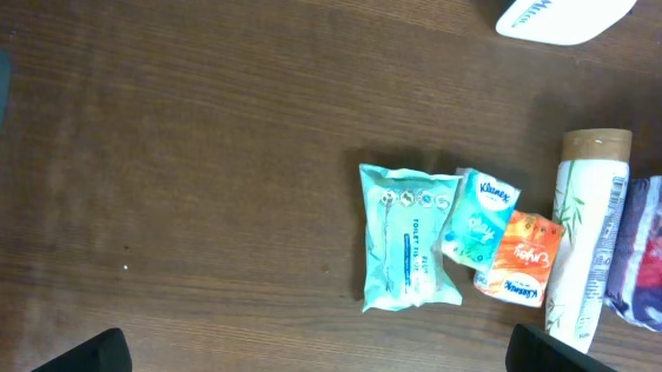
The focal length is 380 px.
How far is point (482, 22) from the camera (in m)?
0.339
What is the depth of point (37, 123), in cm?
30.2
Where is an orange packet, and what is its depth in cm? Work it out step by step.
Pixel: (515, 280)
Edge pixels: (505, 301), (530, 215)
Apparent span = √((530 - 505)² + (301 - 215)²) = 90 px
Physical span ≈ 7.6 cm
Distance = focal length × physical span / apparent span = 380 × 7.6 / 90 = 32.1 cm
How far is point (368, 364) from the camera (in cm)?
33.9
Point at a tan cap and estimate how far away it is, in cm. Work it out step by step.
Pixel: (604, 143)
Edge pixels: (596, 157), (597, 128)
Apparent span = √((597 - 596)² + (157 - 128)²) = 29 px
Physical span ≈ 2.5 cm
Distance = focal length × physical span / apparent span = 380 × 2.5 / 29 = 32.8 cm
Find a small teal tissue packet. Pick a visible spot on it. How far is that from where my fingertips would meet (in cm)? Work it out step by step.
Where the fingertips would meet: at (317, 348), depth ≈ 9.5 cm
Small teal tissue packet: at (408, 194), depth ≈ 30.5 cm
Ahead = object depth - fingertip depth = 30.5 - 9.5 = 21.0 cm
Right of the fingertips ≈ 7.0 cm
Down from the fingertips ≈ -4.8 cm
Total distance = √(ahead² + right² + down²) = √(21.0² + 7.0² + (-4.8)²) = 22.7 cm
